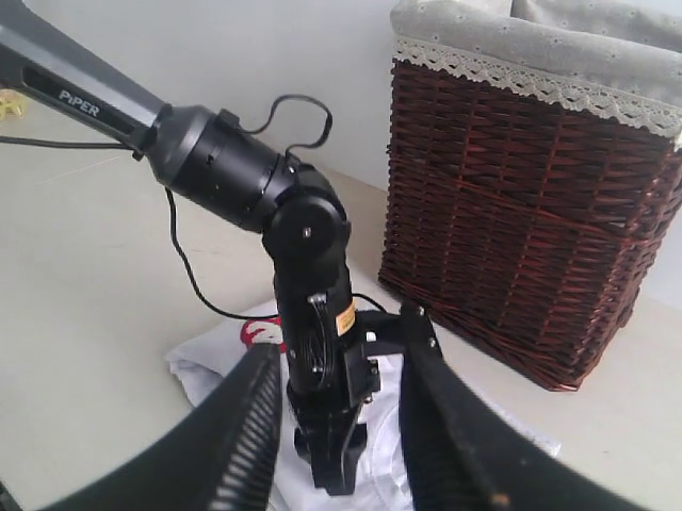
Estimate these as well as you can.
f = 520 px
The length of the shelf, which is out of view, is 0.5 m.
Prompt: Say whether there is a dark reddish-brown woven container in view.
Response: Yes, a dark reddish-brown woven container stands on the right.

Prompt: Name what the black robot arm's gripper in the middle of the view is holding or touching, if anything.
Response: It seems to be touching a white cloth.

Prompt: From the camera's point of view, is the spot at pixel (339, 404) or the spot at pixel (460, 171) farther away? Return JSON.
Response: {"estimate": "spot at pixel (460, 171)"}

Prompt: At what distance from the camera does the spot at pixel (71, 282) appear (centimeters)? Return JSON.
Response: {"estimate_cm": 68.8}

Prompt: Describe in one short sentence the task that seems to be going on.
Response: A robot arm seems to be handling a white cloth on the table, perhaps to fold it or put it away.

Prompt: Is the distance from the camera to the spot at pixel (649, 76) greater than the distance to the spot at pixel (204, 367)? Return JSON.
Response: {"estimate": false}

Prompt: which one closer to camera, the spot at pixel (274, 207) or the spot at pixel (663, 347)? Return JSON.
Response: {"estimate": "spot at pixel (274, 207)"}

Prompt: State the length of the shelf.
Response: 0.5 m

